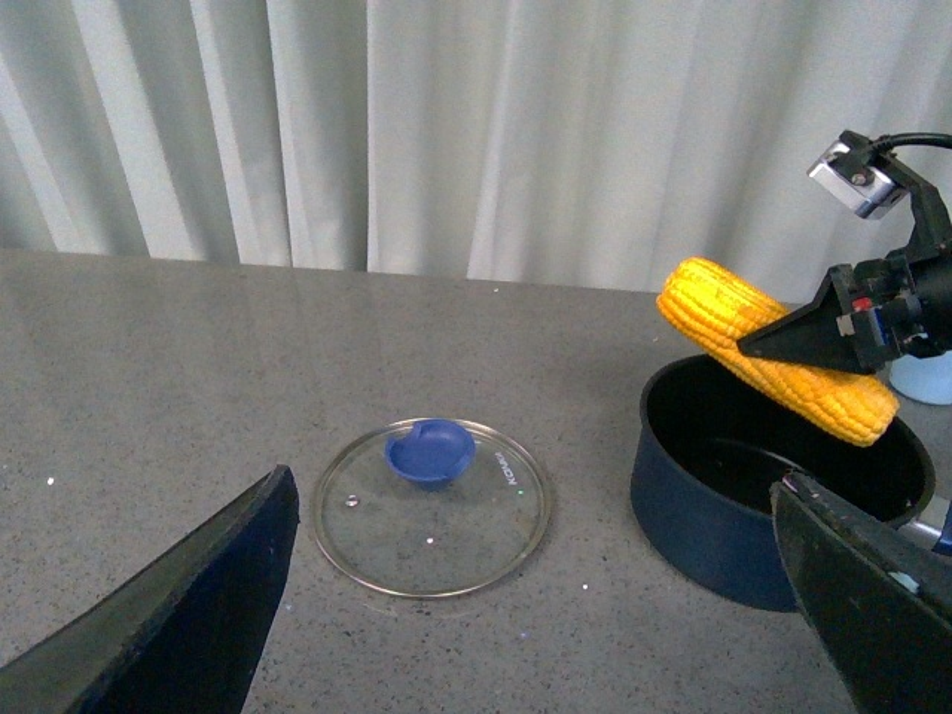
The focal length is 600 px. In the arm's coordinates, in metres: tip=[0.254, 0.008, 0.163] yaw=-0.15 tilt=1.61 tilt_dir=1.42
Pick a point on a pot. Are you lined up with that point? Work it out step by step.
Pot: pixel (714, 507)
Where the gripper would land, going straight down: below the image
Error right in the image ~ 0.128 m
Error up in the image ~ 0.174 m
Image right, in the arm's axes = (cos(yaw), sin(yaw)) = (cos(-0.15), sin(-0.15)) = (0.989, -0.149)
Image up, in the arm's axes = (-sin(yaw), cos(yaw)) = (0.149, 0.989)
Move = error right * image right + error up * image up = 0.128 * (0.989, -0.149) + 0.174 * (0.149, 0.989) = (0.153, 0.153) m
Goal = tip + move = (0.254, 0.008) + (0.153, 0.153) = (0.407, 0.161) m
Distance to move = sqrt(0.153**2 + 0.153**2) = 0.216 m
Lined up (within 0.02 m)? 0.216 >= 0.02, so no
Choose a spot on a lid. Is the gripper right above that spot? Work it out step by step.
Lid: pixel (432, 507)
Where the gripper would land, going straight down: below the image
Error right in the image ~ -0.033 m
Error up in the image ~ 0.246 m
Image right, in the arm's axes = (cos(yaw), sin(yaw)) = (cos(-0.15), sin(-0.15)) = (0.989, -0.149)
Image up, in the arm's axes = (-sin(yaw), cos(yaw)) = (0.149, 0.989)
Move = error right * image right + error up * image up = -0.033 * (0.989, -0.149) + 0.246 * (0.149, 0.989) = (0.004, 0.248) m
Goal = tip + move = (0.254, 0.008) + (0.004, 0.248) = (0.258, 0.256) m
Distance to move = sqrt(0.004**2 + 0.248**2) = 0.248 m
Lined up (within 0.02 m)? 0.248 >= 0.02, so no
